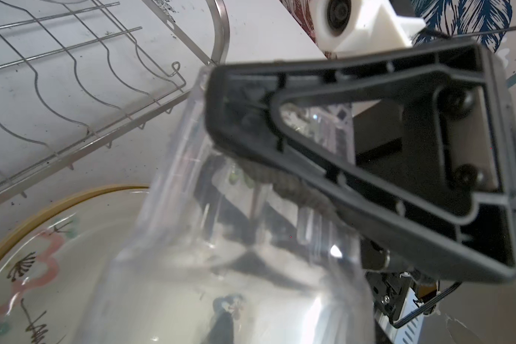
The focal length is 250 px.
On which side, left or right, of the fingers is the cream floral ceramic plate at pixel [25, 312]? left
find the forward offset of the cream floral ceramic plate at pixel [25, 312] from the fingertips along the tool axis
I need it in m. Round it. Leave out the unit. 0.06
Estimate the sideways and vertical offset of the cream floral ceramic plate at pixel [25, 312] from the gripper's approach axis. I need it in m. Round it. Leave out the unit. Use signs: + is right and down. [-0.19, 0.07]
